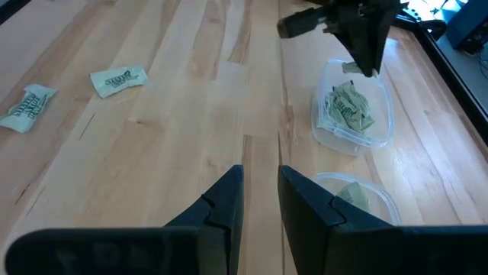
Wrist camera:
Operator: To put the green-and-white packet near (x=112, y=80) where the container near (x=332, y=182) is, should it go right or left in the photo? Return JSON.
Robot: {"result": "right"}
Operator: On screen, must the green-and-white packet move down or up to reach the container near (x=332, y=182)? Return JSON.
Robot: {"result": "down"}
